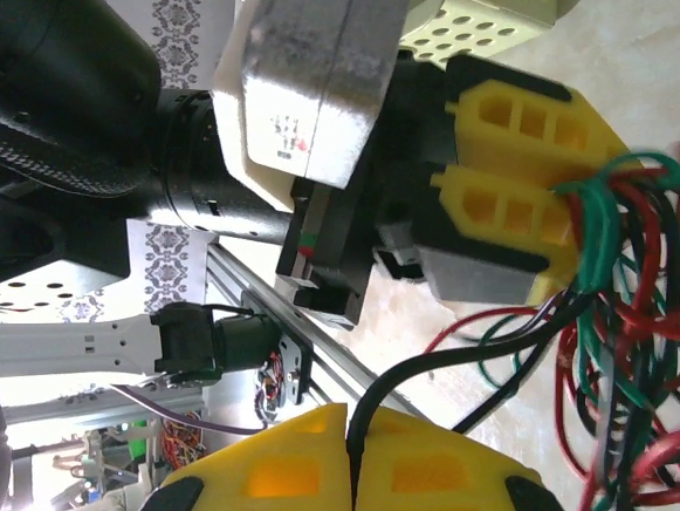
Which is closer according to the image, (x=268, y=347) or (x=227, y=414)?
(x=268, y=347)

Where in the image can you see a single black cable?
[462,360]

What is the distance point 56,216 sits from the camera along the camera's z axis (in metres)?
0.171

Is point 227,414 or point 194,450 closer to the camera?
point 227,414

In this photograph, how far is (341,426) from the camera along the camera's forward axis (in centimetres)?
8.0

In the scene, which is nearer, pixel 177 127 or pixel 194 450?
pixel 177 127

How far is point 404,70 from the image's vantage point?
0.136 metres

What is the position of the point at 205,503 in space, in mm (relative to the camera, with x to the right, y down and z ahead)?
(-17, 32, 58)

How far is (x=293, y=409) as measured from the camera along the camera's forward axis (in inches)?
20.26

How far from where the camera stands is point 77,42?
12.1 centimetres

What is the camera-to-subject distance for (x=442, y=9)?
0.668 ft

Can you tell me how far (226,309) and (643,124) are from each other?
0.440 m

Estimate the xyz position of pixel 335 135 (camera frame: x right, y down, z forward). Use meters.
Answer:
(-0.001, -0.025, 0.095)

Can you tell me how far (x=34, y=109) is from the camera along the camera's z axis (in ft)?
0.398

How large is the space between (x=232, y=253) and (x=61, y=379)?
315mm

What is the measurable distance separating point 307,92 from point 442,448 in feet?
0.211

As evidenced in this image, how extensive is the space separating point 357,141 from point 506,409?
223 mm

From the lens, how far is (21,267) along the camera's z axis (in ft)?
0.572
